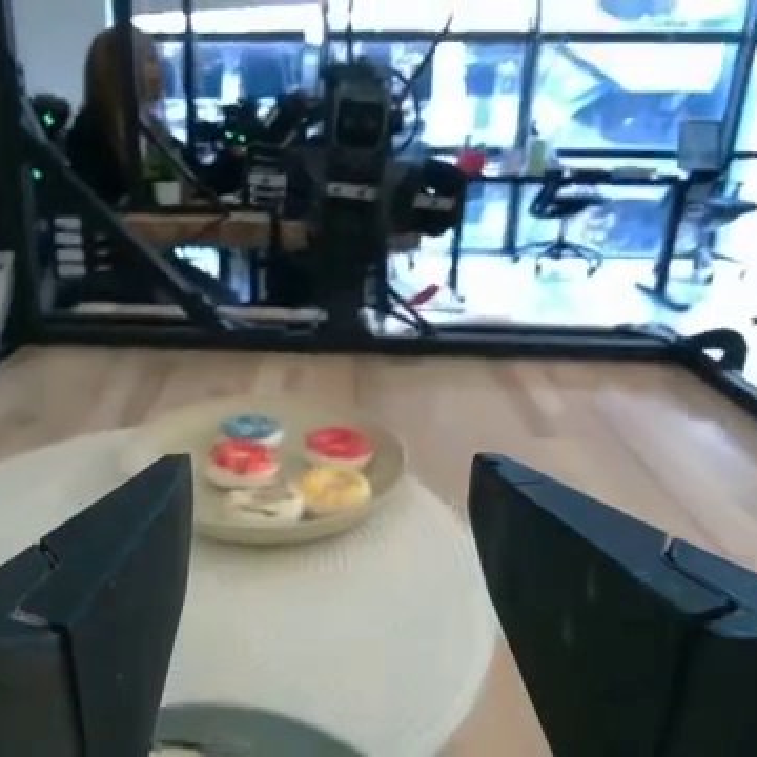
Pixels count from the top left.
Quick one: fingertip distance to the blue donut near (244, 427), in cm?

The gap is 41.1 cm.

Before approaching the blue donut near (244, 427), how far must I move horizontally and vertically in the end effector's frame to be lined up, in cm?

To line the gripper up with the blue donut near (244, 427) in its own frame, it should move 3.9 cm to the left and 16.0 cm down.

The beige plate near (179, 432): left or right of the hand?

Pretty sure it's left.

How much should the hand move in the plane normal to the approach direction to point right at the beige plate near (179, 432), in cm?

The in-plane displacement from the gripper axis to the beige plate near (179, 432) amounts to 9.0 cm to the left and 16.8 cm down.

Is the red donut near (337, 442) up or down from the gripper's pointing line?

For pointing at the red donut near (337, 442), the required vertical shift in gripper coordinates is down.

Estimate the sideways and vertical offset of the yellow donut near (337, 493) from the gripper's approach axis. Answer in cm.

It's 2.4 cm to the right and 16.3 cm down.

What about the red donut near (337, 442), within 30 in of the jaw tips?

Yes.

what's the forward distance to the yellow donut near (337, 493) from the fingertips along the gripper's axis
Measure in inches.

Approximately 11.2 in.

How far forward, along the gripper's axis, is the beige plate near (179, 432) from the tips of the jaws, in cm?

Still 38.7 cm.

